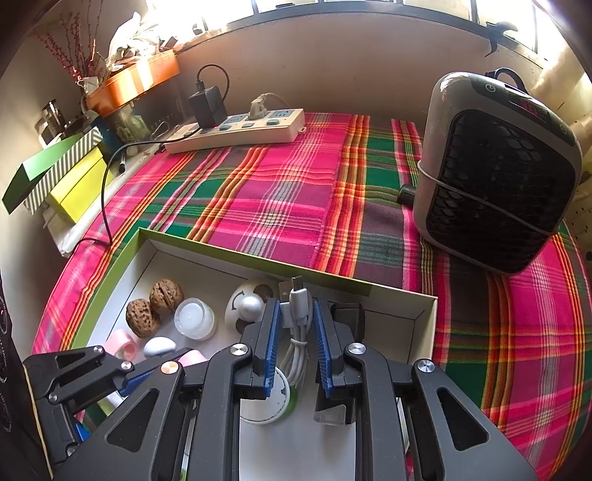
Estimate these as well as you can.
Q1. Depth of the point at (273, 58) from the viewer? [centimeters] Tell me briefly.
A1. Its depth is about 33.3 centimetres.

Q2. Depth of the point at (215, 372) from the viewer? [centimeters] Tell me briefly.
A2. Its depth is about 6.4 centimetres.

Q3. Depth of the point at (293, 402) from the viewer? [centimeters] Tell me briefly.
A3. Its depth is about 11.1 centimetres.

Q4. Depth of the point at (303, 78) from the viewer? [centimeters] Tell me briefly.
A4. Its depth is about 35.1 centimetres.

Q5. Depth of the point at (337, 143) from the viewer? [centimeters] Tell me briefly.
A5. Its depth is about 27.0 centimetres.

